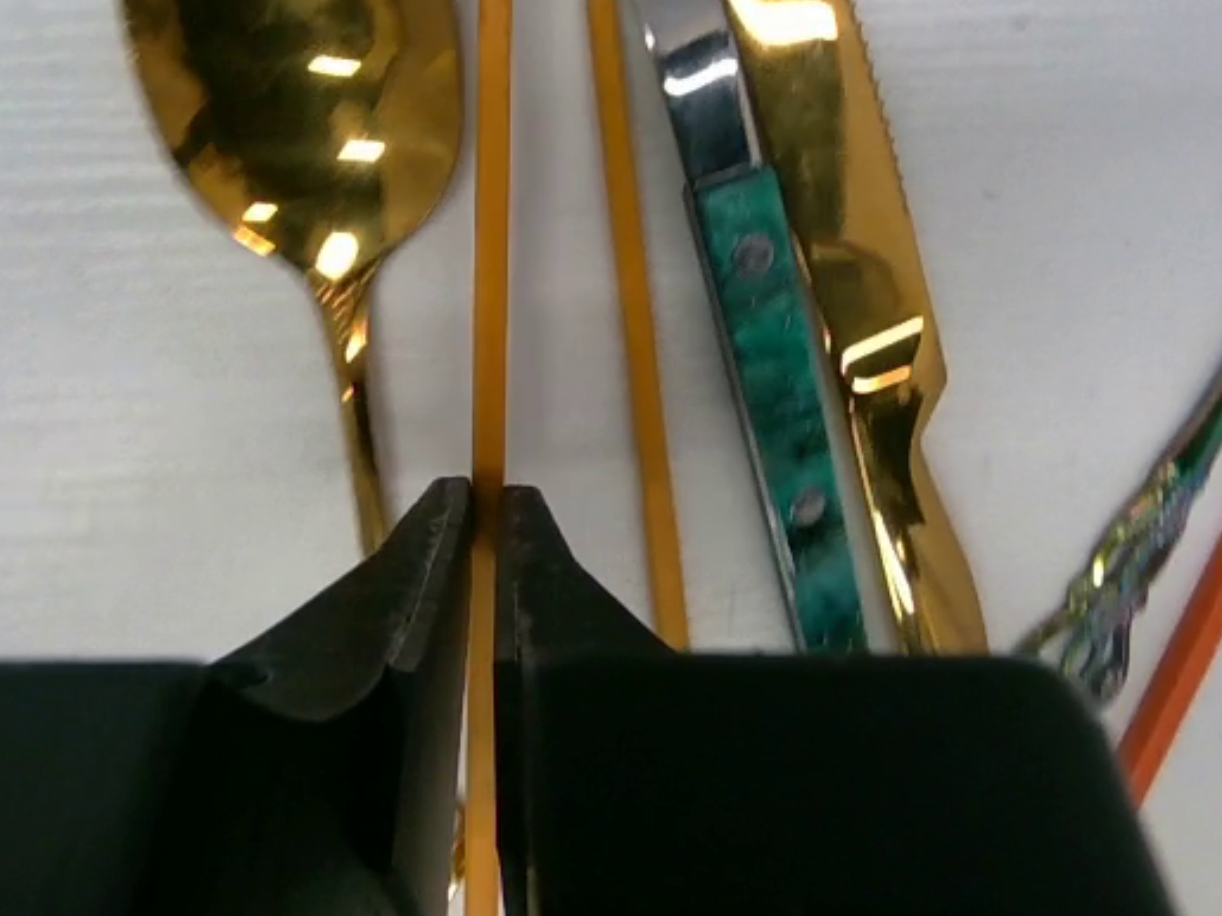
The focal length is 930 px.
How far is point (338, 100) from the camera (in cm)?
12.0
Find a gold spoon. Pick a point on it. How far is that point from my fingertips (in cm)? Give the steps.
Where the fingertips would meet: pixel (488, 502), depth ≈ 14.9 cm
Gold spoon: pixel (290, 15), depth ≈ 11.3 cm
Forward = object depth − fingertip depth = 11.3 − 14.9 = -3.6 cm
Right of the fingertips ≈ -2.3 cm
Down from the fingertips ≈ -6.4 cm
Distance = √(forward² + right² + down²) = √((-3.6)² + (-2.3)² + (-6.4)²) = 7.7 cm
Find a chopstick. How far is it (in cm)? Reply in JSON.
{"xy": [660, 530], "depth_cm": 16.5}
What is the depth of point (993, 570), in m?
0.176
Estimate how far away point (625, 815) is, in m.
0.035
